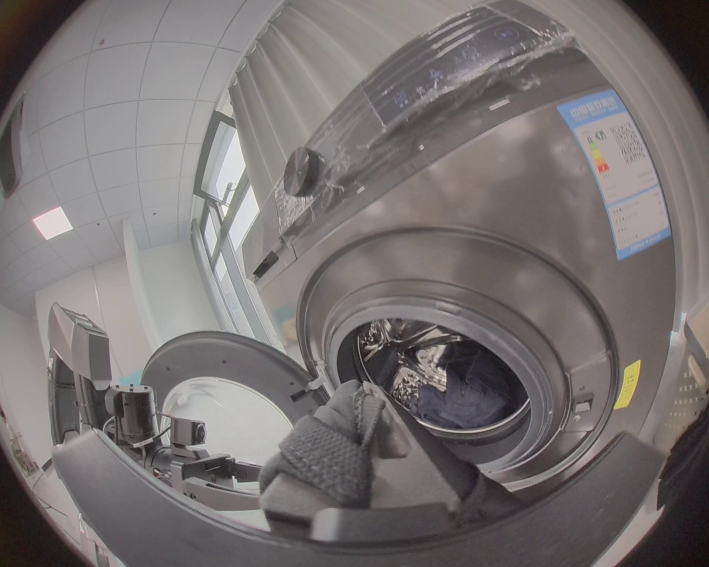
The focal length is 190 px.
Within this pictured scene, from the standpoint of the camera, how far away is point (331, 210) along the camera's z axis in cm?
19.6

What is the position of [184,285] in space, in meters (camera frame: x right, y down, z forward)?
(-3.175, 0.049, 2.839)

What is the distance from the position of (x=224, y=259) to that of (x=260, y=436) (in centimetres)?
287.8

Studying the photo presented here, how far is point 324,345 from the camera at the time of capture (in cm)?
31.0

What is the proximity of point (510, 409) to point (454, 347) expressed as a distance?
0.23 m

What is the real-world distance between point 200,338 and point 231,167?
8.111 feet

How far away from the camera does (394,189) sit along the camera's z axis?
0.15 meters

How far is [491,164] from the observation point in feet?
0.33

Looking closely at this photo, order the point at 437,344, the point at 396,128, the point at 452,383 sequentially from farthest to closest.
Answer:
the point at 437,344 > the point at 452,383 > the point at 396,128

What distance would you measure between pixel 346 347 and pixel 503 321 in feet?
0.77

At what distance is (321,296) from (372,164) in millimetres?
183

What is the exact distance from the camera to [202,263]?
9.921 feet

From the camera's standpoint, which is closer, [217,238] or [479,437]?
[479,437]

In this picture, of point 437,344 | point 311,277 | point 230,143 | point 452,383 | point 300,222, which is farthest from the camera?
point 230,143

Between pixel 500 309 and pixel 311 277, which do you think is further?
pixel 311 277

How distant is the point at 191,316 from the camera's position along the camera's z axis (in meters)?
2.81

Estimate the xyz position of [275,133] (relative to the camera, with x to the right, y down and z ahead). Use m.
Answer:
(-0.476, -0.896, 0.918)

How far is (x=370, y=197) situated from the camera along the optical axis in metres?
0.16

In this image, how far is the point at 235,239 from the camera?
2.36m

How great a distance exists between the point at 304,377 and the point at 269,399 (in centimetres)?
7.7

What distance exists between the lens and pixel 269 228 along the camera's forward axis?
28.1cm

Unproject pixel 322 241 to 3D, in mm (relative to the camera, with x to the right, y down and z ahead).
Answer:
(-38, -49, 220)

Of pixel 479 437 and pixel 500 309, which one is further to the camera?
pixel 479 437
